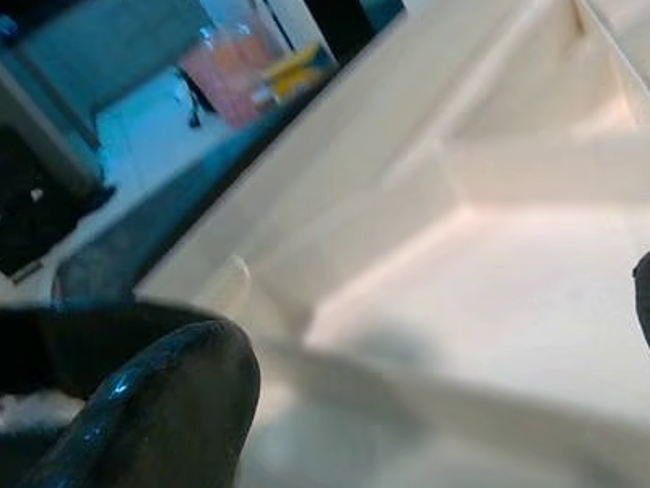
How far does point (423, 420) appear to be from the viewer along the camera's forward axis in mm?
199

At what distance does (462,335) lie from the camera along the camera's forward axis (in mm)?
218

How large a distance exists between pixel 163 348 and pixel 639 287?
0.234 ft

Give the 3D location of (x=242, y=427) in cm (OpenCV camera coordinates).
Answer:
(-1.2, 2.8, 10.2)

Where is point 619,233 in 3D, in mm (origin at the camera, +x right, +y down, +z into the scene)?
(105, -4, 226)

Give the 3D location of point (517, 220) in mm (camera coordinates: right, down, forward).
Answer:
(78, -9, 259)

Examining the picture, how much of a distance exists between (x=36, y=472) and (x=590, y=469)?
138 mm

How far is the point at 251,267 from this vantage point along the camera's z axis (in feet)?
0.927

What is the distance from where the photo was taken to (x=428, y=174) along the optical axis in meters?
0.293

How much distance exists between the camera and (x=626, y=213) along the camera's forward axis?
0.233 meters

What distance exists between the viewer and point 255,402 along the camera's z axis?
0.359ft

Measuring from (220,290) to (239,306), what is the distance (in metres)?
0.012

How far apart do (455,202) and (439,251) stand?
2.9 cm

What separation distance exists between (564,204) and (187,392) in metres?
0.206

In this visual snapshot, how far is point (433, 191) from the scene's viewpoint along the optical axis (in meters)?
0.286

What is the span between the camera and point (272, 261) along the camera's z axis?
0.930 feet

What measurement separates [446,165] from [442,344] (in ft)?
0.338

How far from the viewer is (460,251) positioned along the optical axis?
0.850ft
